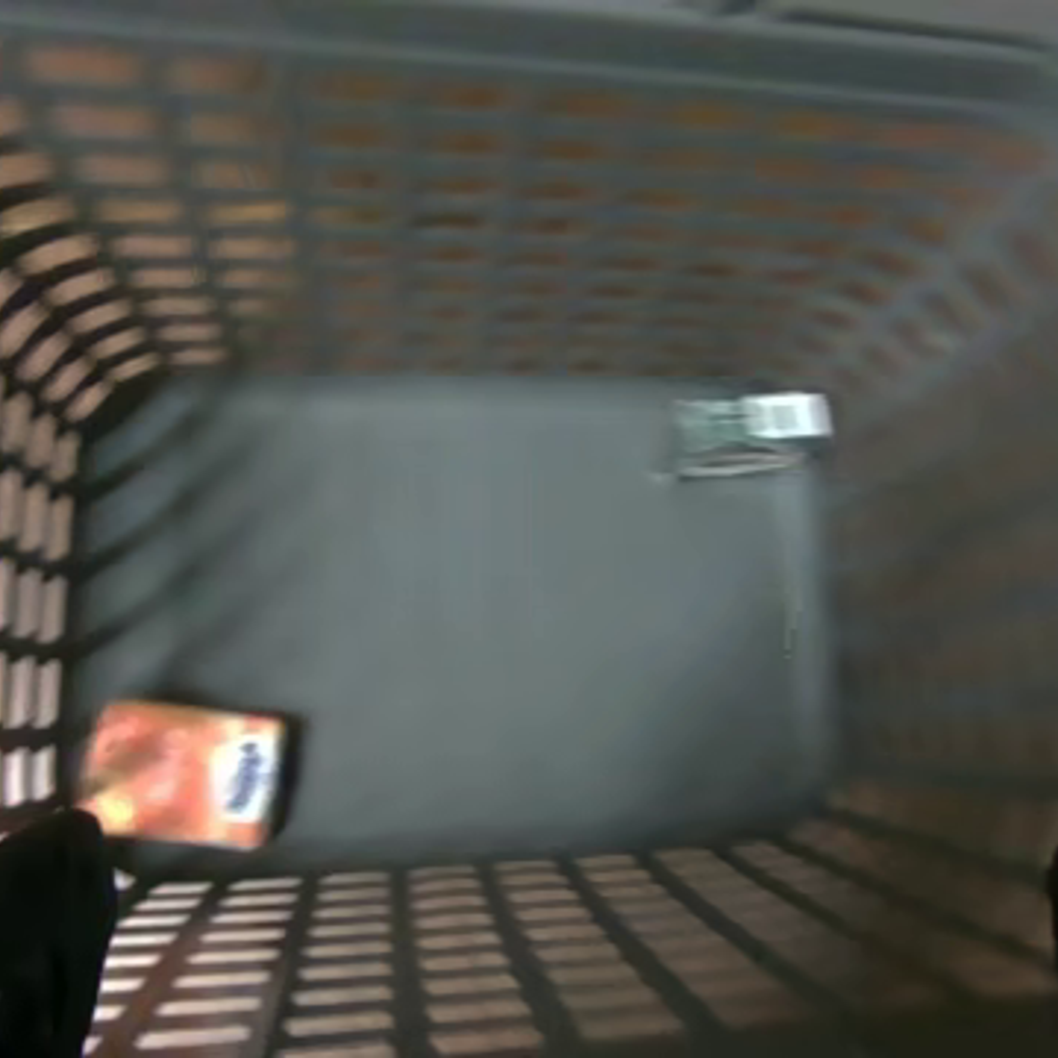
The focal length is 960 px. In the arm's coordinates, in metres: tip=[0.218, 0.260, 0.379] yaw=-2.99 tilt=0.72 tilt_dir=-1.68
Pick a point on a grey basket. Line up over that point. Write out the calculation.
Grey basket: pixel (42, 233)
Going straight down, the gripper lands at: (392, 780)
Offset right in the image ≈ -0.136 m
Offset up in the image ≈ 0.183 m
Image right, in the arm's axes = (cos(yaw), sin(yaw)) = (cos(-2.99), sin(-2.99)) = (-0.989, -0.151)
Image up, in the arm's axes = (-sin(yaw), cos(yaw)) = (0.151, -0.989)
Move = offset right × image right + offset up × image up = -0.136 × (-0.989, -0.151) + 0.183 × (0.151, -0.989) = (0.162, -0.160) m
Goal = tip + move = (0.218, 0.260) + (0.162, -0.160) = (0.380, 0.100) m
Length of the move = √(0.162² + (-0.160)²) = 0.228 m
Lined up before moving (within 0.02 m)? 0.228 ≥ 0.02, so no
